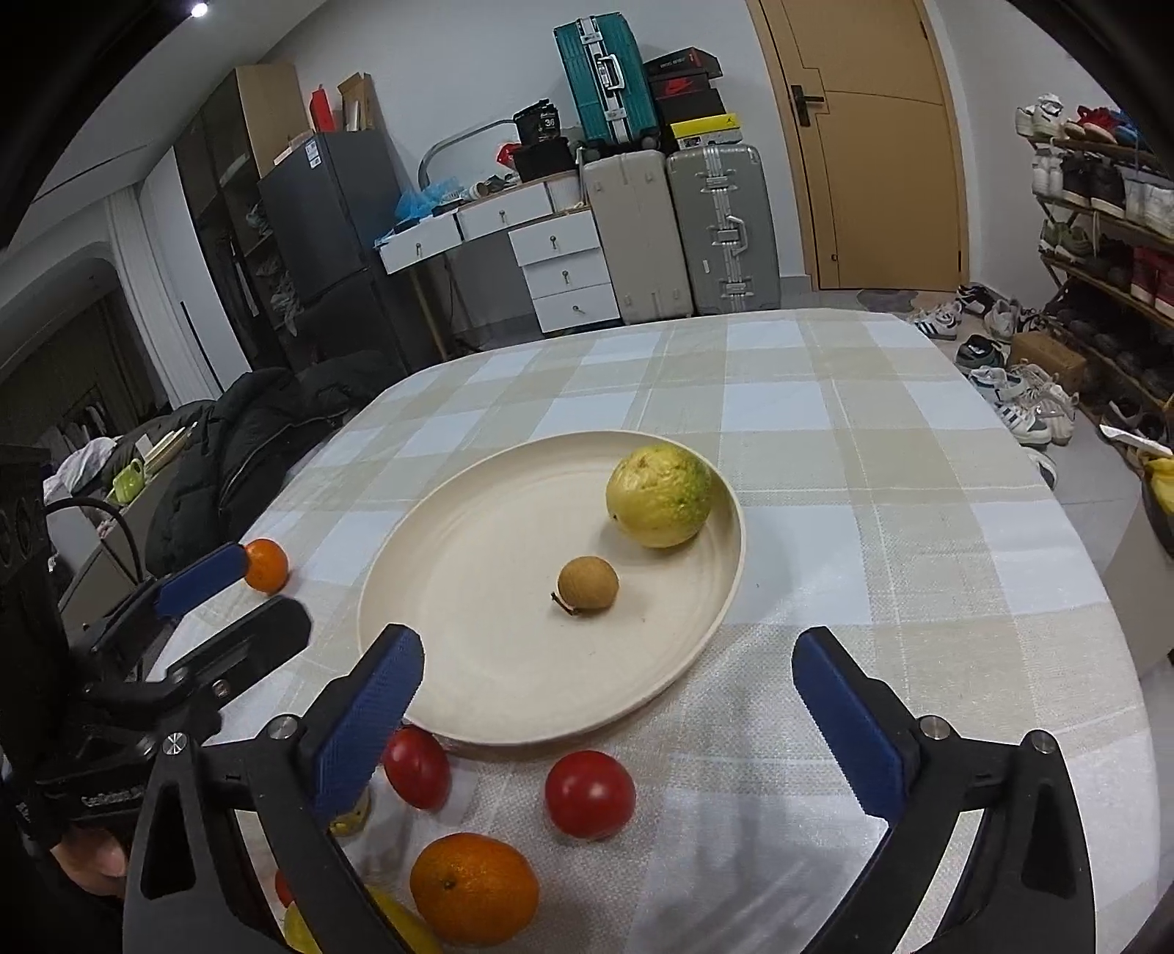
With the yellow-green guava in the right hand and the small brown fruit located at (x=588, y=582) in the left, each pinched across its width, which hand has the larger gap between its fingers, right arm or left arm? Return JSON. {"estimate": "right arm"}
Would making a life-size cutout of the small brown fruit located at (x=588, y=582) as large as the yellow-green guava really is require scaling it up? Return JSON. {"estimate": "yes"}
